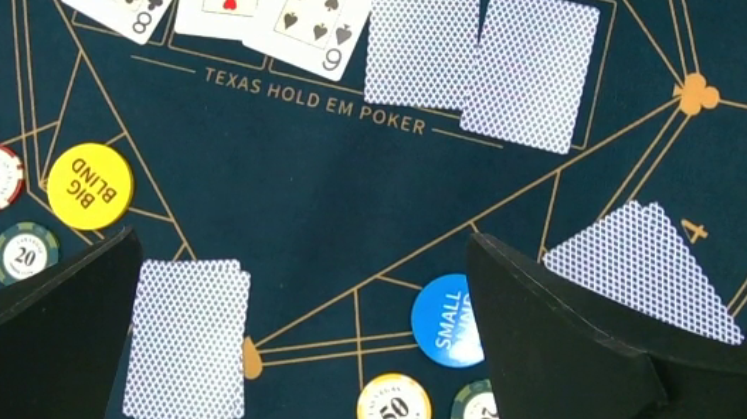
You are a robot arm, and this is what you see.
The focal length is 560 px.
The z-distance from the camera to the yellow big-blind disc at (90,180) is 0.322 metres.
A gripper closing on the yellow big-blind disc at (90,180) needs an opening of about 0.051 metres.
Straight-line distance, the green-rimmed chip at (474,414) to the yellow big-blind disc at (90,180): 0.253 metres.
